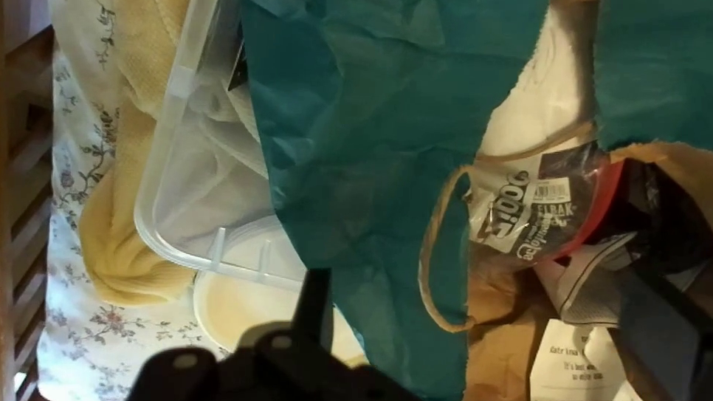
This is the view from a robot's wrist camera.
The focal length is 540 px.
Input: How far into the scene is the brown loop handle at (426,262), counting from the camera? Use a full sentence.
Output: The brown loop handle at (426,262) appears at a camera distance of 31.4 cm.
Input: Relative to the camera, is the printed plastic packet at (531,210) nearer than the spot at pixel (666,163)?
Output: nope
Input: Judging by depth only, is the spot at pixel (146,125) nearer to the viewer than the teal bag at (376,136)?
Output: nope
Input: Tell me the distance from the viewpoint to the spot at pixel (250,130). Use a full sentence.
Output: The distance between the lens and the spot at pixel (250,130) is 49.5 cm.
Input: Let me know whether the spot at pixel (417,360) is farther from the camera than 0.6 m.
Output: nope
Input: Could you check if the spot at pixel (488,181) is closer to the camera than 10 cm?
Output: nope
